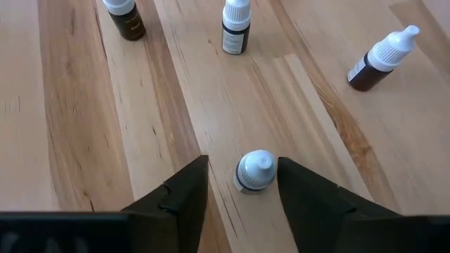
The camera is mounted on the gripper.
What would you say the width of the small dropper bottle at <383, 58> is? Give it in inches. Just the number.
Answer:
0.7
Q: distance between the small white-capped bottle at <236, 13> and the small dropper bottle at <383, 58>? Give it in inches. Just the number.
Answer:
3.4
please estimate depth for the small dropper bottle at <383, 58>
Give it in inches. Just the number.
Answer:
5.0
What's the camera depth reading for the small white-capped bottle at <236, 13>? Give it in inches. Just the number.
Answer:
5.2
